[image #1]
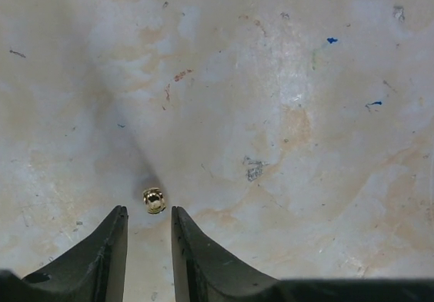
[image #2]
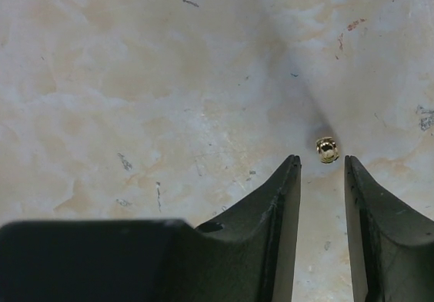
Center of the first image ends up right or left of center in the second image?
right
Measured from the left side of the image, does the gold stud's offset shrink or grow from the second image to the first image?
shrink
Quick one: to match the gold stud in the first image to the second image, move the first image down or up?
up
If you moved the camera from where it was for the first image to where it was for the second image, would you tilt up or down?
down
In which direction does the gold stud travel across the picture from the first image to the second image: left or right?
right
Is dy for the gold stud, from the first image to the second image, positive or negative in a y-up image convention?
positive
